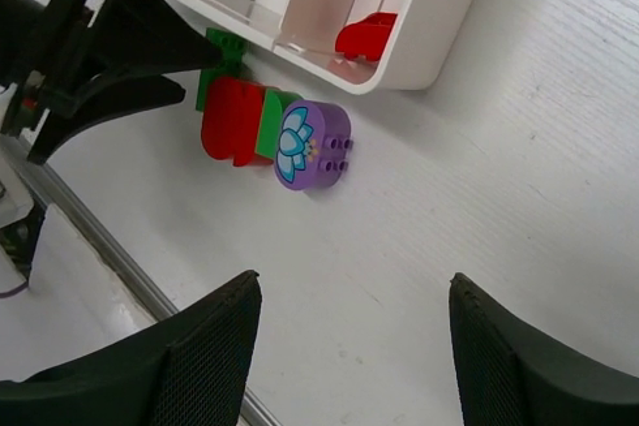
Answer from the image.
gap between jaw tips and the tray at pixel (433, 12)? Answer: 7.1 inches
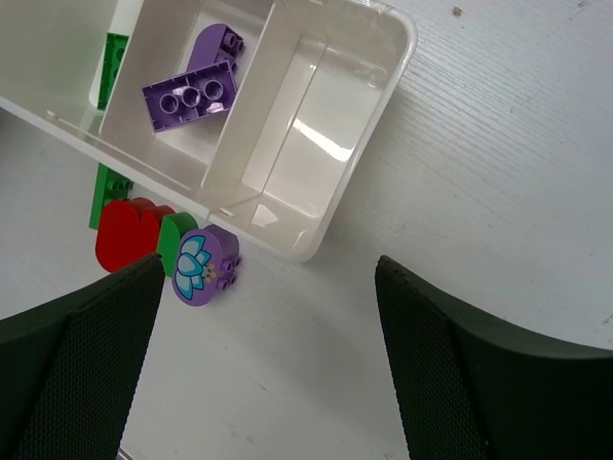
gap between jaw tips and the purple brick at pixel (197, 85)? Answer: 6.8 inches
